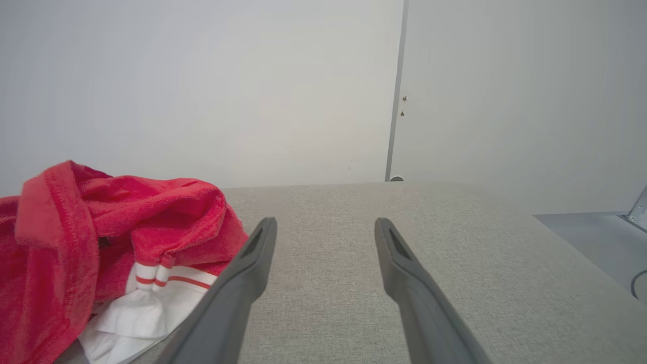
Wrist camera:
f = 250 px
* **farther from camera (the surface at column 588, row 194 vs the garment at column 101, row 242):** surface at column 588, row 194
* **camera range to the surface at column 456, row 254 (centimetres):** 28.9
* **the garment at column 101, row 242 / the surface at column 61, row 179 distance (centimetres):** 5.2
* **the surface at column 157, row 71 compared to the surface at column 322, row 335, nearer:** surface at column 322, row 335
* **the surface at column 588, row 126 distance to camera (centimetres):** 67.2
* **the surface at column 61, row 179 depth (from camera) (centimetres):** 16.3
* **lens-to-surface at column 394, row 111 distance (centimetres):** 60.3
